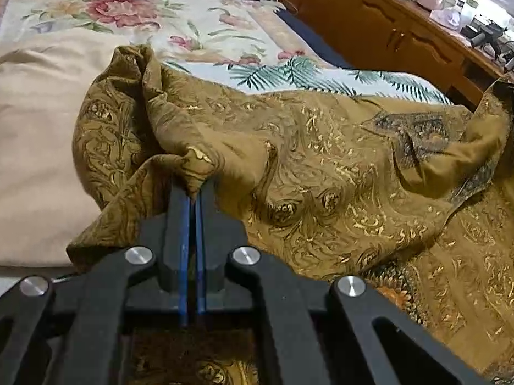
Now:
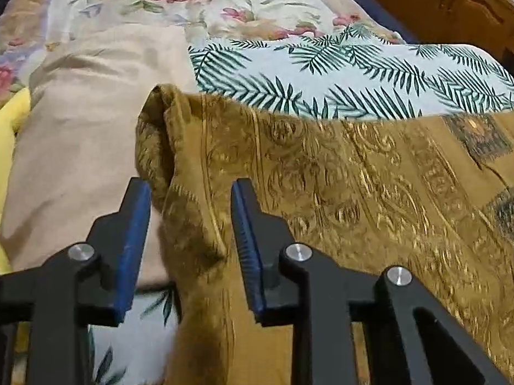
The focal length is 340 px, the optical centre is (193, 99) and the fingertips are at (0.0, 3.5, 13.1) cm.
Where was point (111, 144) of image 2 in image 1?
[50, 130]
